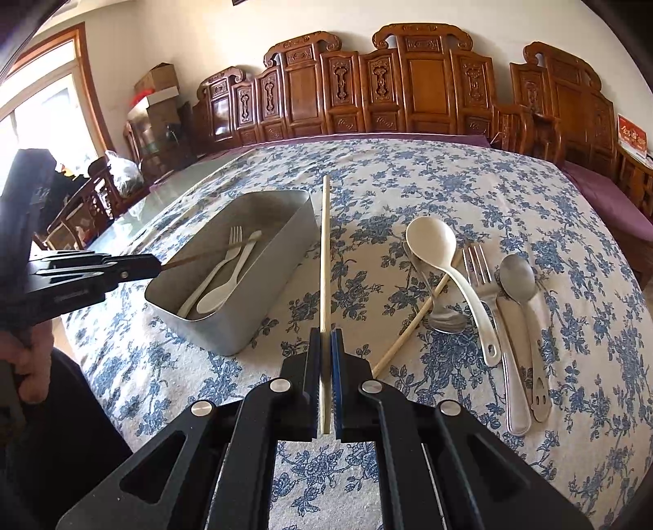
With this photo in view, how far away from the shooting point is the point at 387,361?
6.98 inches

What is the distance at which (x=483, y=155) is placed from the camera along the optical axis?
1.526ft

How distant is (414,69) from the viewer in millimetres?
883

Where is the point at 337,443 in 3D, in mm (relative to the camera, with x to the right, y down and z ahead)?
(8, 112, 140)

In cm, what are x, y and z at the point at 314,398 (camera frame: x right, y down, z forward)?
(-0.3, 4.1, 7.7)

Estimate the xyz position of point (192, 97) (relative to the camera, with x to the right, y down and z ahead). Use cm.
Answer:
(-110.3, -147.9, 148.3)

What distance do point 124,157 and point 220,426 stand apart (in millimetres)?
2392

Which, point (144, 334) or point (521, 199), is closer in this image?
point (144, 334)

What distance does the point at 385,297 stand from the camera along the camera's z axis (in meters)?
0.23

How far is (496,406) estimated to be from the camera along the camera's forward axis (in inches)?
5.13

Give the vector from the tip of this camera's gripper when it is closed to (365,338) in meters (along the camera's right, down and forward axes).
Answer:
(0.032, 0.015, 0.069)

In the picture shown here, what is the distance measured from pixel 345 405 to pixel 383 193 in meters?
0.35

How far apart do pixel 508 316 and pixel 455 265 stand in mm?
80

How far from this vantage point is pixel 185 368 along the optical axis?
203 millimetres

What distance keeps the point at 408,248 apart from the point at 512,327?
5.63 inches

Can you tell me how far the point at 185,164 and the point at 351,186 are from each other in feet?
5.74

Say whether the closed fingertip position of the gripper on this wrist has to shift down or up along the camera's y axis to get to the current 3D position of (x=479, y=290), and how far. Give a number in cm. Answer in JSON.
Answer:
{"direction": "up", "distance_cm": 2.2}

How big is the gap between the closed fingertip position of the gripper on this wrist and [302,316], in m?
0.10

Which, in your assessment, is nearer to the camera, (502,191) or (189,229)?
(502,191)

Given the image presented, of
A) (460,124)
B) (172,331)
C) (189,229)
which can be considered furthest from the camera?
(460,124)

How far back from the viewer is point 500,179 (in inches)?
14.39

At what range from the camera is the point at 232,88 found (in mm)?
1329

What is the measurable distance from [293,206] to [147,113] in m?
2.01

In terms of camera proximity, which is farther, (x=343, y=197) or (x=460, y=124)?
(x=460, y=124)

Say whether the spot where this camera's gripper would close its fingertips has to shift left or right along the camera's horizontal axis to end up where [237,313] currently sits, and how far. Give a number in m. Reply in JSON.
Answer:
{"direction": "left", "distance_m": 0.072}

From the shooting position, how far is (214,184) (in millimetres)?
592

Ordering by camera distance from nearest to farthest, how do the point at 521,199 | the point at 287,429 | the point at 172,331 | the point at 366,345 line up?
the point at 287,429
the point at 366,345
the point at 172,331
the point at 521,199
